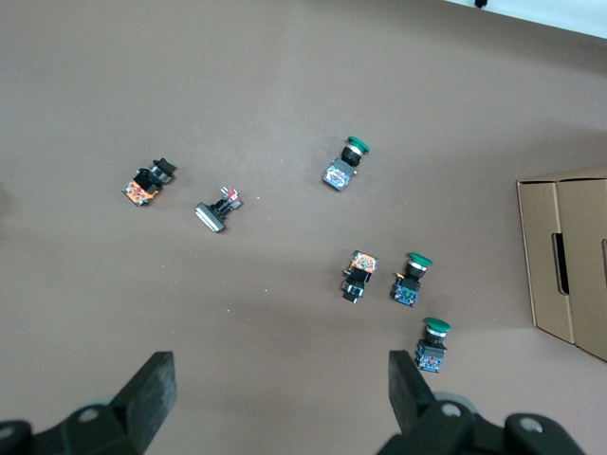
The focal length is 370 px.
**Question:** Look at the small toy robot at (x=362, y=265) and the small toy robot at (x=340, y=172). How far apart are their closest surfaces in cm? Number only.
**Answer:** 10

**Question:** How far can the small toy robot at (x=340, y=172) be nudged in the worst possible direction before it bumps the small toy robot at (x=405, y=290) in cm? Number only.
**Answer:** 15

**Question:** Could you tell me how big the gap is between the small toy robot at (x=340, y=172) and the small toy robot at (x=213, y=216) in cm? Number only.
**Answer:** 13

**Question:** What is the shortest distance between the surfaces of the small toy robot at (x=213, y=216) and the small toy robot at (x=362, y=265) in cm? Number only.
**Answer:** 19

